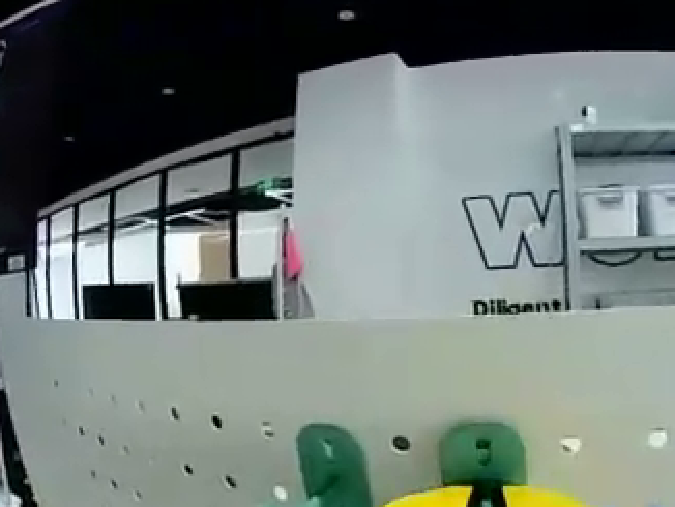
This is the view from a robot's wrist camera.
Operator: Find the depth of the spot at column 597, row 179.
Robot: Roughly 2.162 m from the viewpoint.
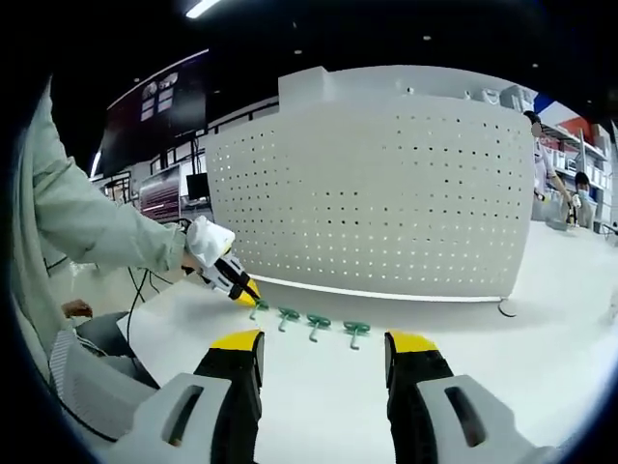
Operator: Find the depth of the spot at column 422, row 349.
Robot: Roughly 0.078 m from the viewpoint.
